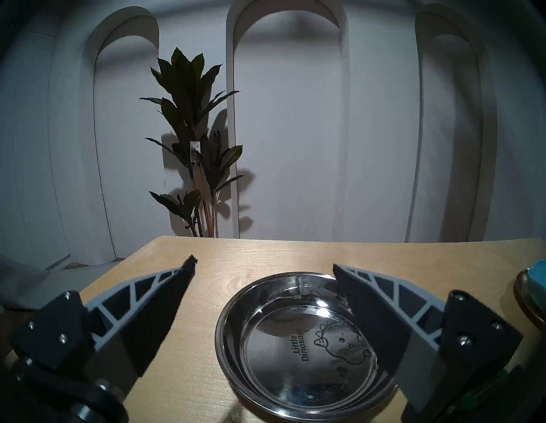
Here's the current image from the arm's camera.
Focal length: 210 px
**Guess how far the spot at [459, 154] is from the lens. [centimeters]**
145 cm

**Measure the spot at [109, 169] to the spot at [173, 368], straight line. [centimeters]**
207 cm

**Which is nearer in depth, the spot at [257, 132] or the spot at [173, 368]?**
The spot at [173, 368]

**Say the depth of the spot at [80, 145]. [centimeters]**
147 cm

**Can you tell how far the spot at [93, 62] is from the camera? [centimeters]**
140 cm

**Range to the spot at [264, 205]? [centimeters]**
168 cm

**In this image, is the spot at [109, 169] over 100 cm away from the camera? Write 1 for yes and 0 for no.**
1

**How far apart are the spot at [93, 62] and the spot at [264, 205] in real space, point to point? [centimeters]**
199 cm

